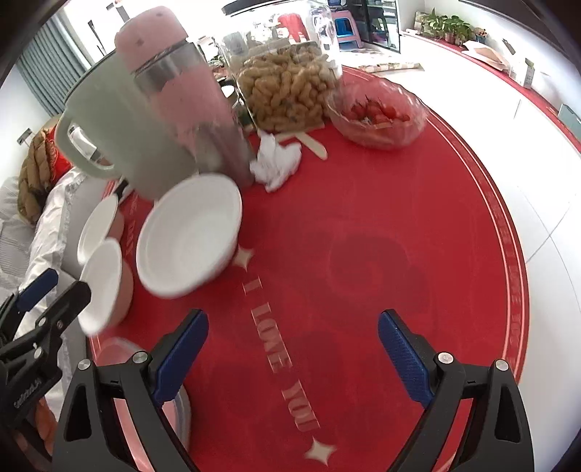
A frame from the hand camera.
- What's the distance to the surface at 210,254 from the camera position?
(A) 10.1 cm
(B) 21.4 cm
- B
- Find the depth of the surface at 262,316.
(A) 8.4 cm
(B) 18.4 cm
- B
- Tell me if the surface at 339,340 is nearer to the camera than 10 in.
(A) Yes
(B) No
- A
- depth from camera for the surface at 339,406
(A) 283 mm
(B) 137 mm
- B
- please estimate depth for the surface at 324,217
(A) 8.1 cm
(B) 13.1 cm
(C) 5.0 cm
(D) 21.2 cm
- D
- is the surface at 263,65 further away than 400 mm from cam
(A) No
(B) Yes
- A
